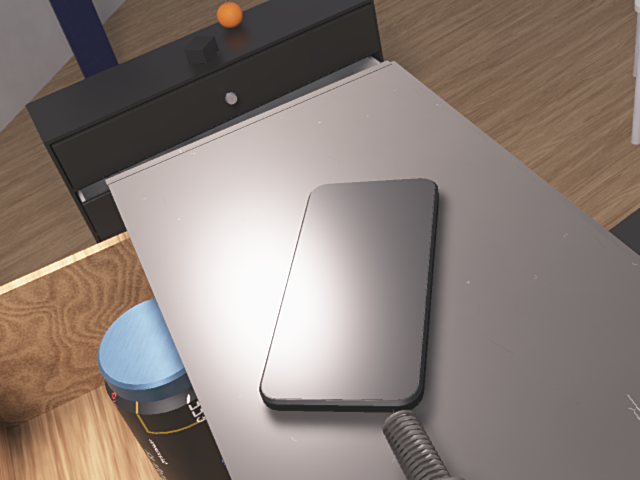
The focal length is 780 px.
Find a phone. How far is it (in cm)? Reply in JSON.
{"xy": [356, 301], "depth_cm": 38.6}
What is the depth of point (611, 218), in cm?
218.4
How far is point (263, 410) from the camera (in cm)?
35.9
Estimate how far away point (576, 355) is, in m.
0.346
